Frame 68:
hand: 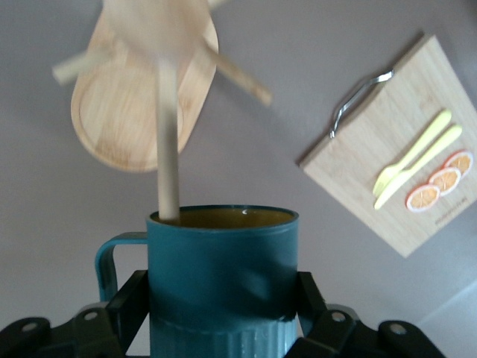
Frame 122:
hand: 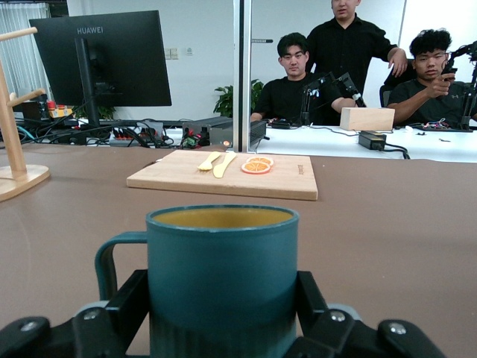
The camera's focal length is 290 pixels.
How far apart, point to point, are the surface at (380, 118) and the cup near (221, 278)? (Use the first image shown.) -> The actual distance between the surface at (380, 118) and the cup near (221, 278) is close to 37.9 cm.
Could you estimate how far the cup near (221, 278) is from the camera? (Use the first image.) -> The camera's distance to the cup near (221, 278) comes out to 11.7 cm.
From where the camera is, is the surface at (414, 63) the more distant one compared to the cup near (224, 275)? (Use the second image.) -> Yes.
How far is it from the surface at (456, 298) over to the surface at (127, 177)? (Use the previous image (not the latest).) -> In the real scene, the surface at (456, 298) and the surface at (127, 177) are separated by 82.2 cm, point to point.
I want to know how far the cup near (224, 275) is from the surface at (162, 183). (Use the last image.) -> The straight-line distance between the cup near (224, 275) and the surface at (162, 183) is 40.6 cm.
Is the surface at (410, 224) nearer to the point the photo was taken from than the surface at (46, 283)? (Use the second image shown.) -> No.
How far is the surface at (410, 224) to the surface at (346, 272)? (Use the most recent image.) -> The 3D distance between the surface at (410, 224) and the surface at (346, 272) comes to 16.1 cm.
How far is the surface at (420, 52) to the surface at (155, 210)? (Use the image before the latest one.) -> The real-world distance between the surface at (420, 52) and the surface at (155, 210) is approximately 42.0 cm.
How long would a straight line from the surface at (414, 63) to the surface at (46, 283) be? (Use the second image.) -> The surface at (414, 63) and the surface at (46, 283) are 168.3 cm apart.
